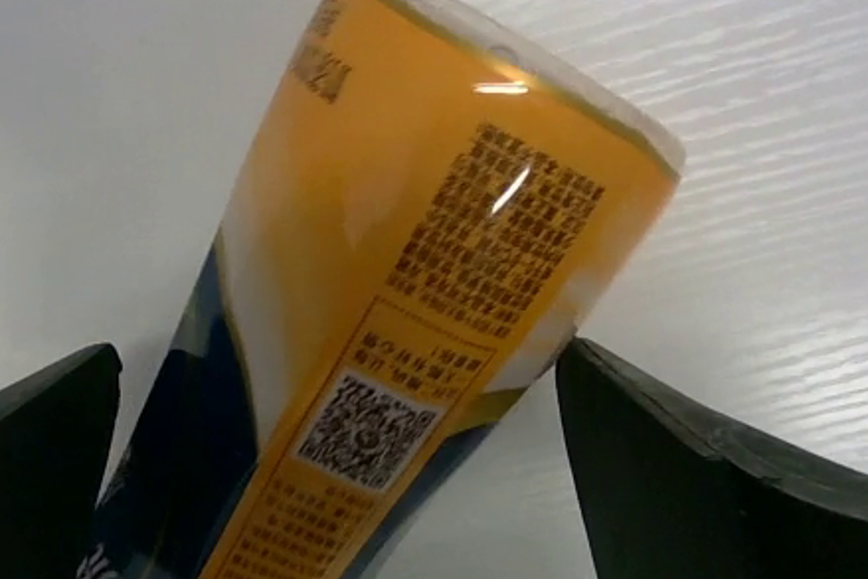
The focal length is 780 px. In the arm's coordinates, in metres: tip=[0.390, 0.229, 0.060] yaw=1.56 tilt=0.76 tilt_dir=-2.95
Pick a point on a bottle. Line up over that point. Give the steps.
Bottle: at (408, 297)
Where the gripper would land: (336, 361)
Error right in the image ≈ 0.019 m
Error up in the image ≈ 0.020 m
Image right, in the arm's axes = (cos(yaw), sin(yaw)) = (cos(1.56), sin(1.56)) = (0.011, 1.000)
Image up, in the arm's axes = (-sin(yaw), cos(yaw)) = (-1.000, 0.011)
Move = error right · image right + error up · image up = 0.019 · (0.011, 1.000) + 0.020 · (-1.000, 0.011) = (-0.020, 0.019) m
Target = tip + move = (0.390, 0.229) + (-0.020, 0.019) = (0.370, 0.248) m
Distance to move = √((-0.020)² + 0.019²) = 0.028 m
Lined up before moving (within 0.02 m)? 0.028 ≥ 0.02, so no
